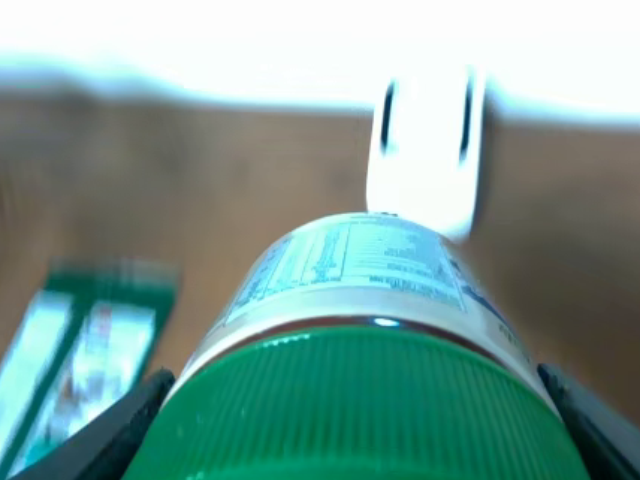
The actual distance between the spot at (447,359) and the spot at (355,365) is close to 1.4cm.
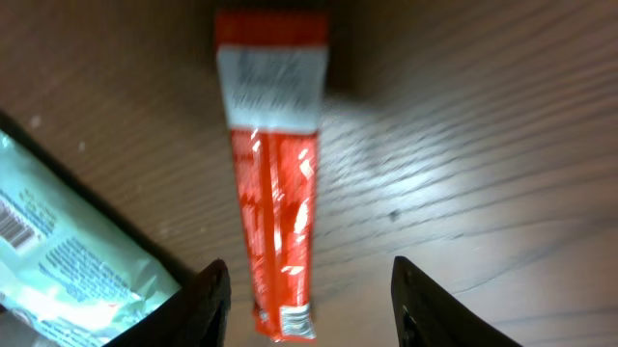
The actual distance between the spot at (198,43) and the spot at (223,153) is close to 3.9cm.
